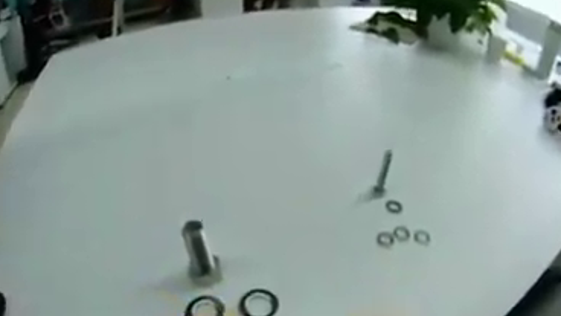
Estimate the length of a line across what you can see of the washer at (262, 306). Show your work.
True span ≈ 3.4 cm
Opposite edges: (238, 306), (278, 306)
Span in the image = 278 − 238 = 40 px
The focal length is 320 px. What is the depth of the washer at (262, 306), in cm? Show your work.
Depth = focal length × true span ÷ span in the image = 320 × 3.4 ÷ 40 = 27.2 cm
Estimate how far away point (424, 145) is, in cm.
45.5
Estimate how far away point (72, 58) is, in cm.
75.1
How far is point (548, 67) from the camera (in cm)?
83.5
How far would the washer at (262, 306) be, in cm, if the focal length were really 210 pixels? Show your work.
Depth = focal length × true span ÷ span in the image = 210 × 3.4 ÷ 40 = 17.9 cm
